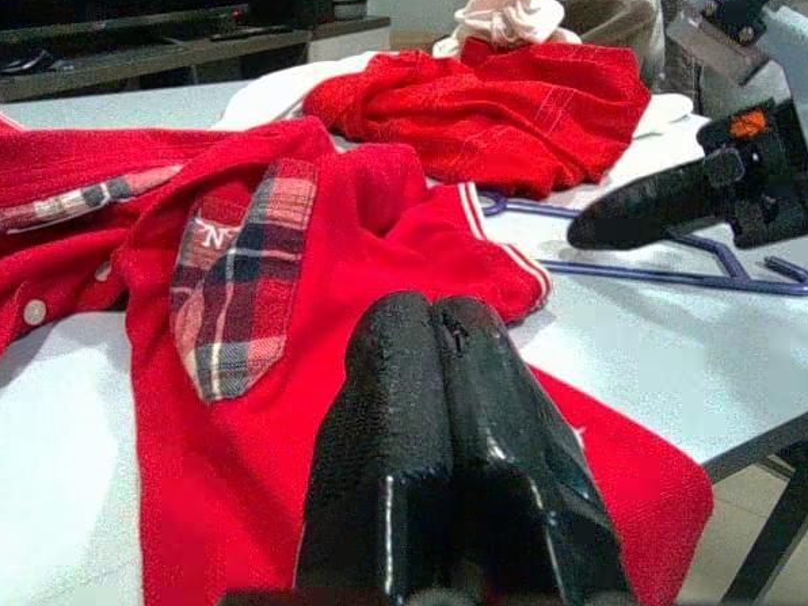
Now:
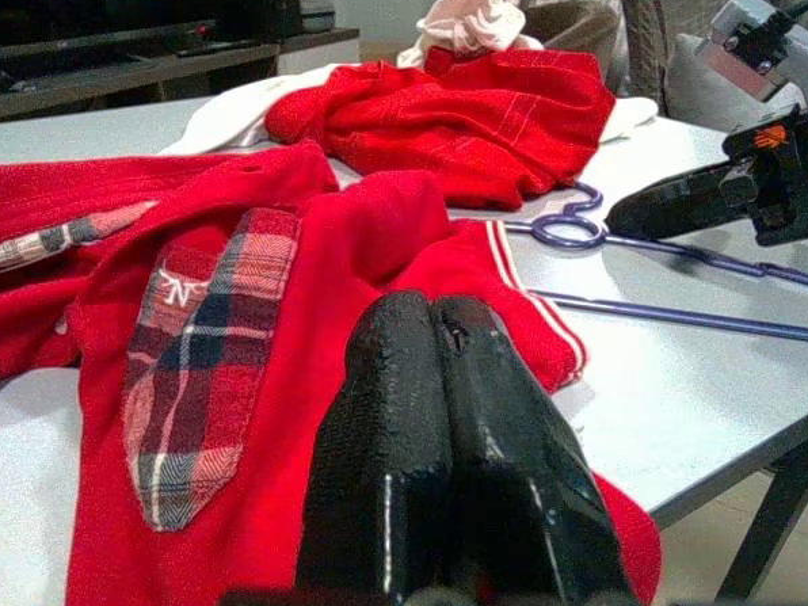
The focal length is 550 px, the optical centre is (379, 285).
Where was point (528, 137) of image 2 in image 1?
[562, 129]
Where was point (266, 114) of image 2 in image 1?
[304, 99]
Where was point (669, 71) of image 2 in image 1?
[704, 69]
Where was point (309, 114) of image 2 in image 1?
[347, 100]
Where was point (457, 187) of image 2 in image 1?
[492, 174]
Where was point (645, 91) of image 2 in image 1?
[680, 89]
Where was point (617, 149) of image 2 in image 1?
[650, 145]
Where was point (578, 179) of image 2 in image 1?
[610, 173]
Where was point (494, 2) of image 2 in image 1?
out of view
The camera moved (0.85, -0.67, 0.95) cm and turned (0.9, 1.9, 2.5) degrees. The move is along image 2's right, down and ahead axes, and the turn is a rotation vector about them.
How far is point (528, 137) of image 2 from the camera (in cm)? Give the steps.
Same point in image 1: (562, 129)
Lens distortion: small
With the camera's turn undone = (562, 129) rotated by (-0.9, -1.9, -2.5) degrees = (535, 133)
Parallax in x = 535 − 528 = 7 px, too small to triangulate
Estimated depth ≈ 42.1 cm
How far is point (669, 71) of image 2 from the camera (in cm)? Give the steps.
Same point in image 1: (704, 69)
Lens distortion: small
With the camera's turn undone = (704, 69) rotated by (-0.9, -1.9, -2.5) degrees = (669, 70)
Parallax in y = 70 − 71 = -1 px, too small to triangulate
Estimated depth ≈ 99.8 cm
